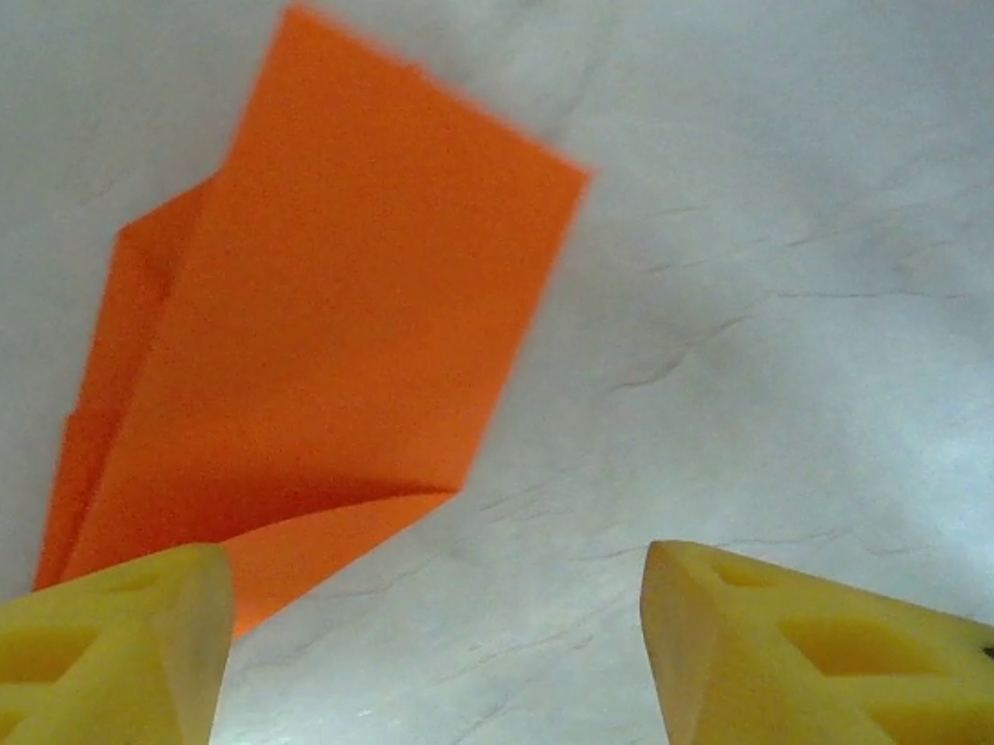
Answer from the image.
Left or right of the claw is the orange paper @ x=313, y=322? The side of the gripper that the orange paper @ x=313, y=322 is on is the left.
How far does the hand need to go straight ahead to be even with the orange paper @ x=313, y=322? Depth-wise, along the approach, the orange paper @ x=313, y=322 lies in front of the fingers by 9.4 cm.
